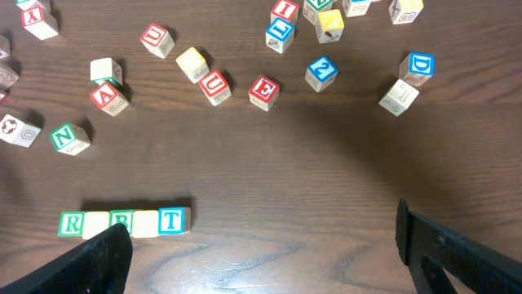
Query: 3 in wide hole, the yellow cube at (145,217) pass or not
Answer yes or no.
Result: yes
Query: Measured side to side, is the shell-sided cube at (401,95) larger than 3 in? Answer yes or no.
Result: no
